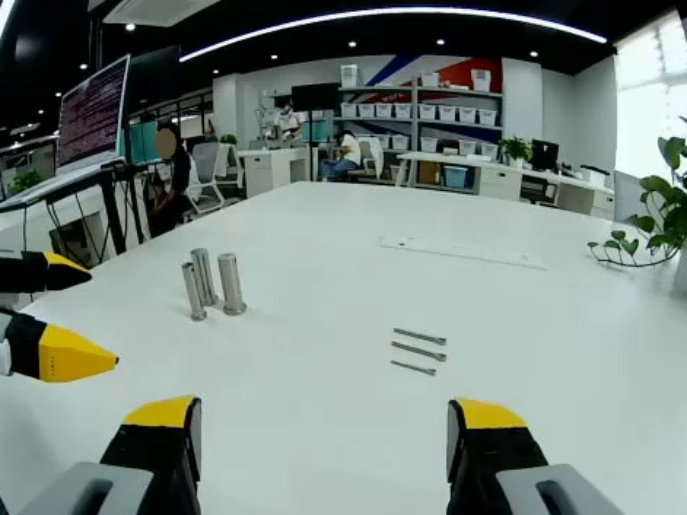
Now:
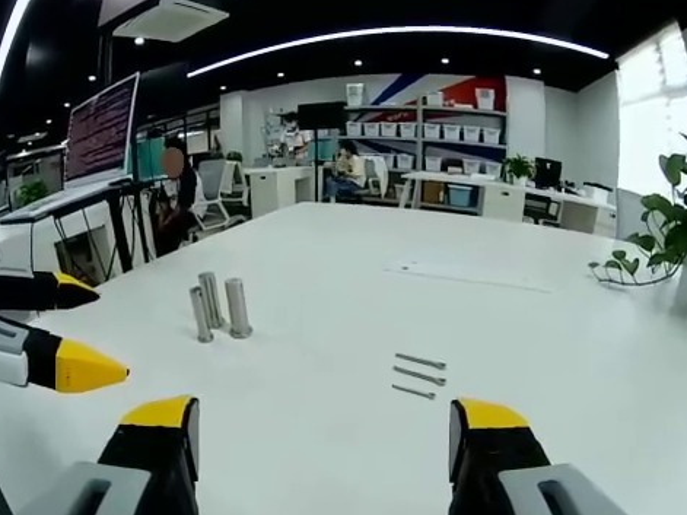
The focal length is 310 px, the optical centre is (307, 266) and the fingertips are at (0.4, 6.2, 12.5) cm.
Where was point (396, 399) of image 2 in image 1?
[394, 376]
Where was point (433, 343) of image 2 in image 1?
[432, 317]
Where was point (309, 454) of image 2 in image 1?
[308, 436]
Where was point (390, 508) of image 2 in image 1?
[390, 494]
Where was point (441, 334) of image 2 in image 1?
[439, 309]
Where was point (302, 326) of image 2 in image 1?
[298, 301]
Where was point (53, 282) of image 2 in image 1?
[43, 262]
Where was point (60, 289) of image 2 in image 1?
[50, 270]
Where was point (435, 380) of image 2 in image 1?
[435, 355]
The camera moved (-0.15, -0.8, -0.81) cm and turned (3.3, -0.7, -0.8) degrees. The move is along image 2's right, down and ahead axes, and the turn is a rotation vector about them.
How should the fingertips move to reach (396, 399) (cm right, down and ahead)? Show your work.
Same point in image 1: (394, 376)
Lens distortion: too large to triangulate
Estimated depth ≈ 23.5 cm
Right of the camera ≈ 7.4 cm
Down from the camera ≈ 11.2 cm
Offset = (right, down, depth) - fingertips = (7.4, 11.2, 23.5) - (0.4, 6.2, 12.5) = (7.0, 5.0, 11.0) cm
Would the fingertips close on that exact spot? no
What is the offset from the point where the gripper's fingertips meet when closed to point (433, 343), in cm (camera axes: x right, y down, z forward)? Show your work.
Same point in image 1: (432, 317)
Lens distortion: small
Without the rotation = (432, 317) rotated by (-3.3, 0.7, 0.8) degrees = (437, 338)
Parallax in y = 338 - 343 = -5 px, too small to triangulate
Estimated depth ≈ 30.7 cm
Right of the camera ≈ 13.6 cm
Down from the camera ≈ 8.3 cm
Offset = (right, down, depth) - fingertips = (13.6, 8.3, 30.7) - (0.4, 6.2, 12.5) = (13.2, 2.1, 18.2) cm
Would the fingertips close on that exact spot? no
